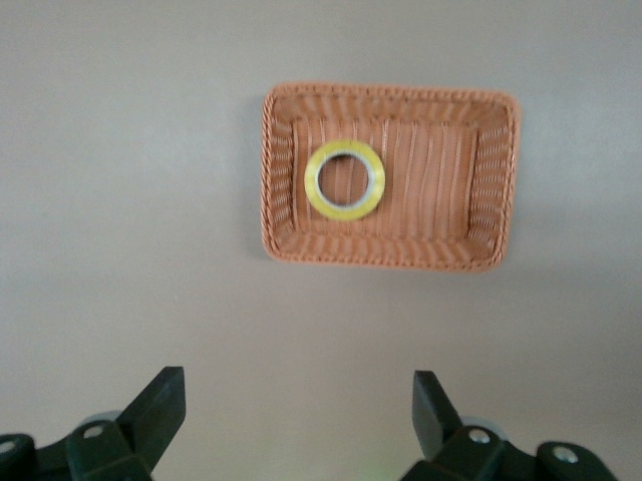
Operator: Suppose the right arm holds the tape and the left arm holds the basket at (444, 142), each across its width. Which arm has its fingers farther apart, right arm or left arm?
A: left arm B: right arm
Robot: A
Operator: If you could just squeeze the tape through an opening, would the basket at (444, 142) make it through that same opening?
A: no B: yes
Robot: A
